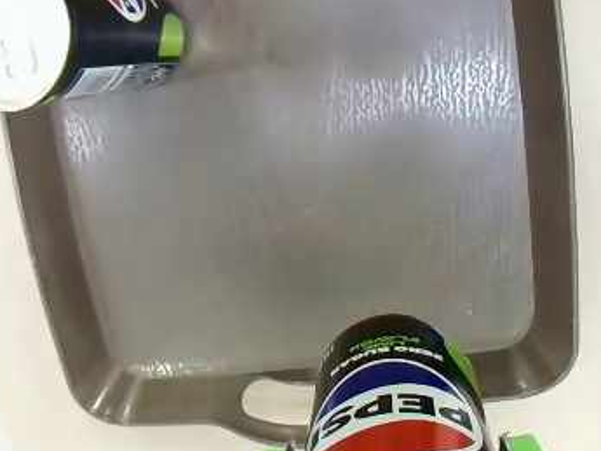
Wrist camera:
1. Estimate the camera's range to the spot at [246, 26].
30.8 cm or so.
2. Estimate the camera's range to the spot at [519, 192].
30.6 cm or so.
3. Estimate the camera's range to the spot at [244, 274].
34.1 cm or so.
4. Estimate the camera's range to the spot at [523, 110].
29.6 cm or so.
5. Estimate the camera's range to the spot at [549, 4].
26.6 cm or so.
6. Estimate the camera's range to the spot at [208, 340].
35.5 cm or so.
